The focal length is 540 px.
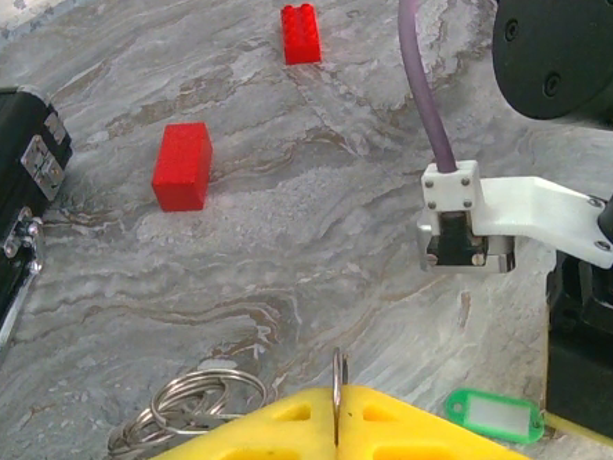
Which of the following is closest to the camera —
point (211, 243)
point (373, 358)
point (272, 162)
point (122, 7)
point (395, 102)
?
point (373, 358)

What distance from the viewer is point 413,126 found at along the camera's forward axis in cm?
41.7

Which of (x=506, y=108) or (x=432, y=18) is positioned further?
(x=432, y=18)

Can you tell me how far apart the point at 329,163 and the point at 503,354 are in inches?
7.13

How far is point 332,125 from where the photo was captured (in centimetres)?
42.6

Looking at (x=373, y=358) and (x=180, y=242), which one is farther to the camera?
(x=180, y=242)

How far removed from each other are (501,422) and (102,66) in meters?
0.442

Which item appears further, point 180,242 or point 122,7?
point 122,7

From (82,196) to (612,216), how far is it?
1.130 feet

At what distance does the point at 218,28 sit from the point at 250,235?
0.859ft

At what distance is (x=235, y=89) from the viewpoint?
0.464m

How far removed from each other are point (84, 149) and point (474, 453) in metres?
0.424

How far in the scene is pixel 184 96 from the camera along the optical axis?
0.464 m

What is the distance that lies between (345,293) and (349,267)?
19mm

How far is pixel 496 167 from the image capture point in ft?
1.259

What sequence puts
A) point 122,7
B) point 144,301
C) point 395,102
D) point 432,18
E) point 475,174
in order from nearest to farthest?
point 475,174 → point 144,301 → point 395,102 → point 432,18 → point 122,7

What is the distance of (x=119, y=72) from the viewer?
1.620ft

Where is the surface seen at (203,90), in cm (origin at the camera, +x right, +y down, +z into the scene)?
(-8.8, -12.0, 46.6)

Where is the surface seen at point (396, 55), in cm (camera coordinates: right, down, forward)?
(8.1, -15.5, 47.5)

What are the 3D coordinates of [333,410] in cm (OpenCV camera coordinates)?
(0.4, 2.7, 8.0)

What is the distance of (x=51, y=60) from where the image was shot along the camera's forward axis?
516mm

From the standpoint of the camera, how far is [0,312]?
325 mm

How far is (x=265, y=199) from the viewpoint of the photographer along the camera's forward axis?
38.3cm
